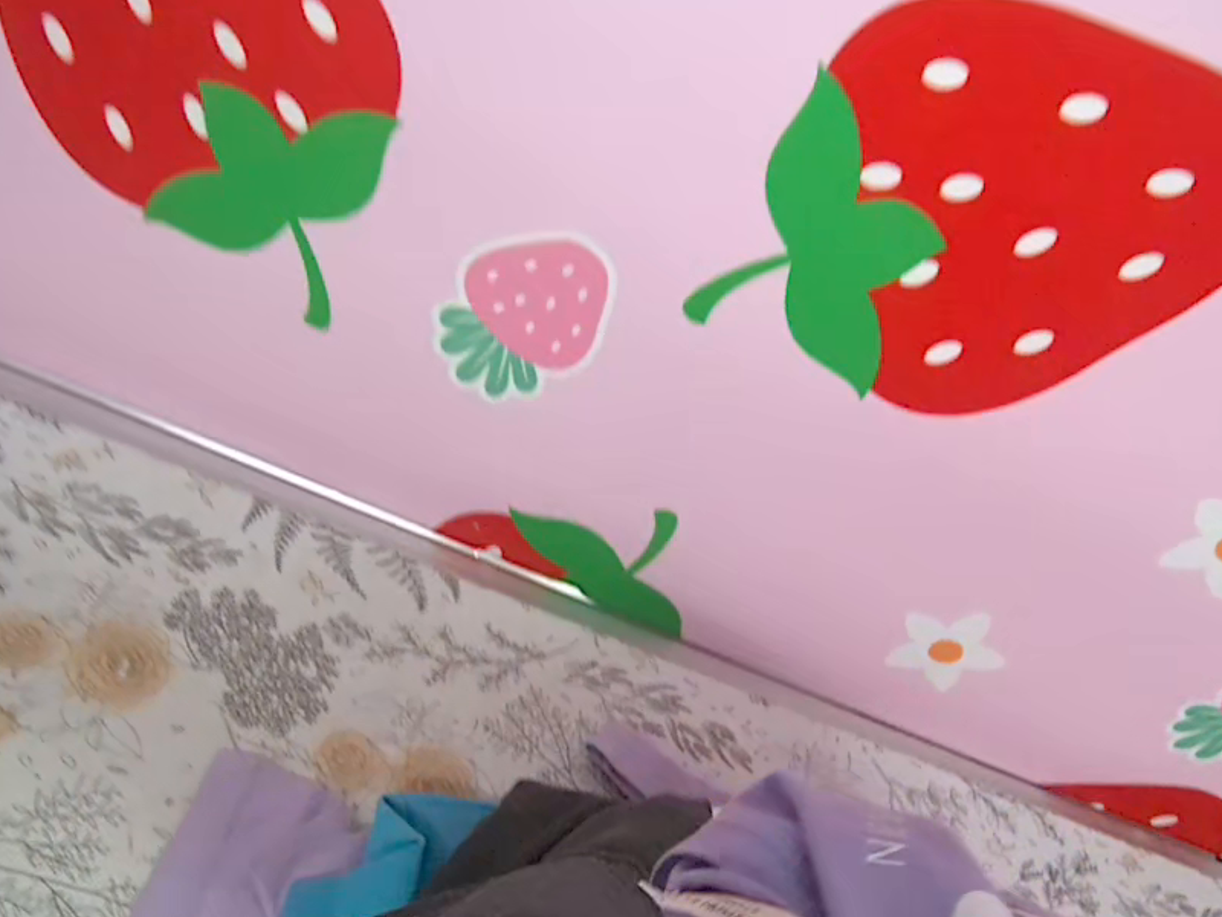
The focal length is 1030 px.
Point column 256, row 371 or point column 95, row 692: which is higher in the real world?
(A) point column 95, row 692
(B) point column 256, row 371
B
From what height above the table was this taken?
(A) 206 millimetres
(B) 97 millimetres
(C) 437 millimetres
C
